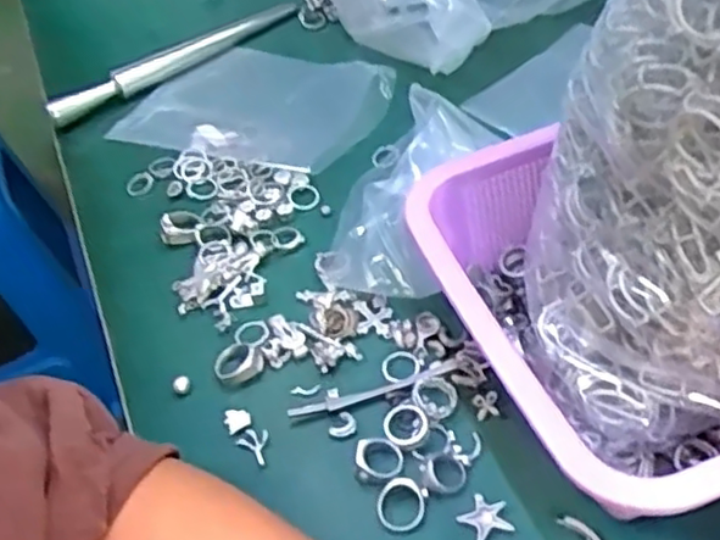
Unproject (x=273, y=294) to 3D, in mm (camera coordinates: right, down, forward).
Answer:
(-53, 15, 495)

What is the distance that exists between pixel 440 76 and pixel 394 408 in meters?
0.277

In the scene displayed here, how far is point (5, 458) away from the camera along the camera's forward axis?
30.8 centimetres

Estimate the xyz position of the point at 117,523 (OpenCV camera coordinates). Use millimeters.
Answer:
(-98, 103, 327)

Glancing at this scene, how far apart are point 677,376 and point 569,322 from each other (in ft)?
0.167

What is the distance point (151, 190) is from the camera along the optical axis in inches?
22.57

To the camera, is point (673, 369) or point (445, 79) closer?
point (673, 369)

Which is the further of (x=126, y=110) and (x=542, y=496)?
(x=126, y=110)

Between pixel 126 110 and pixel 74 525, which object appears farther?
pixel 126 110

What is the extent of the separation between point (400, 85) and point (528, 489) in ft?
1.085

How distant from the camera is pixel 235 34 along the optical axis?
26.41 inches

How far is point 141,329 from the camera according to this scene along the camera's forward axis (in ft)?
1.595

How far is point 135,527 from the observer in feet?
1.082

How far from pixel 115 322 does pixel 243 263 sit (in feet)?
0.280

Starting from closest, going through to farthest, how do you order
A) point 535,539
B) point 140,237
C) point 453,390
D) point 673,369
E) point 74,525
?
point 74,525
point 673,369
point 535,539
point 453,390
point 140,237

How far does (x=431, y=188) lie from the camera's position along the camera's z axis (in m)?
0.430

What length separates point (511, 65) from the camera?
61.7cm

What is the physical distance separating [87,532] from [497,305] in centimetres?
24.9

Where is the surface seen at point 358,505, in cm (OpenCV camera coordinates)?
(-0.1, 11.5, 39.3)

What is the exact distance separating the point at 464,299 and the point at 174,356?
18.8 centimetres

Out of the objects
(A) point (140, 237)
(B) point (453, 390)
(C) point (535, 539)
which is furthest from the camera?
(A) point (140, 237)

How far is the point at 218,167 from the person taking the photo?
1.870 ft

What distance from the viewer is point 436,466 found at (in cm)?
40.2
